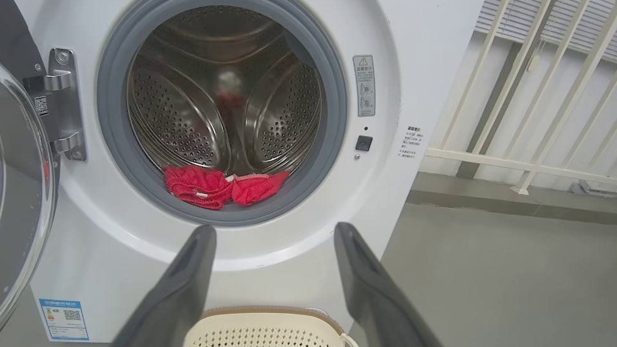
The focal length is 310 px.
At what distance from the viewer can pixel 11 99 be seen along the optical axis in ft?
0.647

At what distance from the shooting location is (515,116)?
1.455 metres

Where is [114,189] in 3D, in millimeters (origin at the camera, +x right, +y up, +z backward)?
(-278, -23, -411)

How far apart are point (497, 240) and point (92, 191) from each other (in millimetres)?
1343

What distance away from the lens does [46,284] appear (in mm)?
433

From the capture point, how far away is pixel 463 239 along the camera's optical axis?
3.914 ft

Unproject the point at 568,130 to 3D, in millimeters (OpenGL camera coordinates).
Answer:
(1177, 193, -1473)

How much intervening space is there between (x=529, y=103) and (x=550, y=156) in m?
0.308

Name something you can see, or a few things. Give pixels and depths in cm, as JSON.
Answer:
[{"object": "clothes", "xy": [223, 187], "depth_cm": 52.0}]

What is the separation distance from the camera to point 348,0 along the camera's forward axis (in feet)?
1.220

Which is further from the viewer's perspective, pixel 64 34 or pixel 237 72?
pixel 237 72

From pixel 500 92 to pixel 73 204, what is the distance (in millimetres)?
1573

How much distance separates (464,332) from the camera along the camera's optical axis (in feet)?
2.531

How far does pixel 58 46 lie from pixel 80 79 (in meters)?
0.041

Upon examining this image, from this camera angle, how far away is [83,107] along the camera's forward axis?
35.6 centimetres

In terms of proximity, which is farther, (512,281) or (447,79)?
(512,281)

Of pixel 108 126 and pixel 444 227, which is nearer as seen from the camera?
pixel 108 126

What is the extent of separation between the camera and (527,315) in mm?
877
